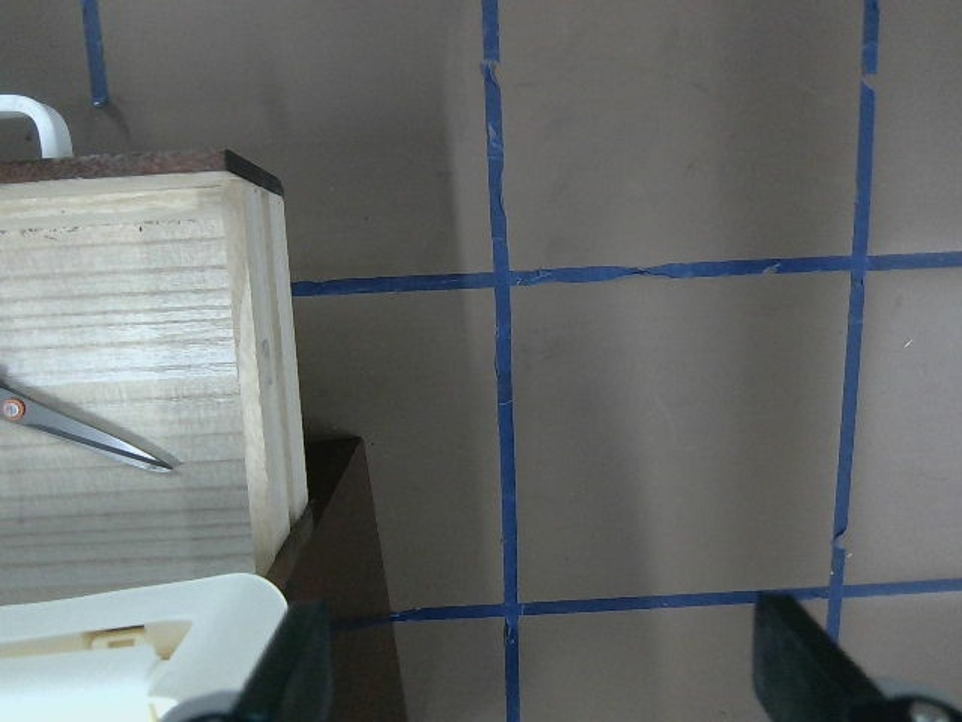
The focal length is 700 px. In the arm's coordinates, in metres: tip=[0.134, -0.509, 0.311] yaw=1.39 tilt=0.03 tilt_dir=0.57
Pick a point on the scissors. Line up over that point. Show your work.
Scissors: pixel (24, 412)
Going straight down, the gripper lands at: (492, 383)
Offset right in the picture: about -0.235 m
Offset up in the picture: about 0.011 m, after correcting for the viewing angle (in raw pixels, the point is below the landing spot)
Picture right, in the arm's axes = (cos(yaw), sin(yaw)) = (cos(1.39), sin(1.39)) = (0.180, 0.984)
Picture up, in the arm's axes = (-sin(yaw), cos(yaw)) = (-0.984, 0.180)
Move = offset right * picture right + offset up * picture up = -0.235 * (0.180, 0.984) + 0.011 * (-0.984, 0.180) = (-0.053, -0.229) m
Target = tip + move = (0.134, -0.509) + (-0.053, -0.229) = (0.081, -0.738) m
Distance to move = sqrt((-0.053)^2 + (-0.229)^2) = 0.235 m
Lined up to begin with (within 0.02 m)? 0.235 >= 0.02, so no
